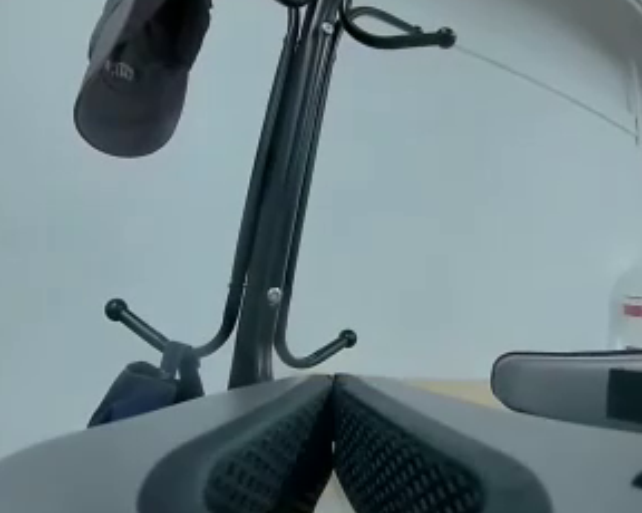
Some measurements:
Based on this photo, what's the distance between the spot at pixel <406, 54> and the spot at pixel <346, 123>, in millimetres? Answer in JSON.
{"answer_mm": 471}
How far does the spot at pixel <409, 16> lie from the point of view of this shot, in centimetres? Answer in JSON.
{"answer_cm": 130.4}
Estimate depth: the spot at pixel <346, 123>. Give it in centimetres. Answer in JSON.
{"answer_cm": 124.1}
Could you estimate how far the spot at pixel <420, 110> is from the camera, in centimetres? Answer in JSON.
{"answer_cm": 132.0}
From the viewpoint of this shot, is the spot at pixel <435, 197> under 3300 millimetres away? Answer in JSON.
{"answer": true}
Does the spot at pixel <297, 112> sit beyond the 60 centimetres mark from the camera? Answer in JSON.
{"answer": false}
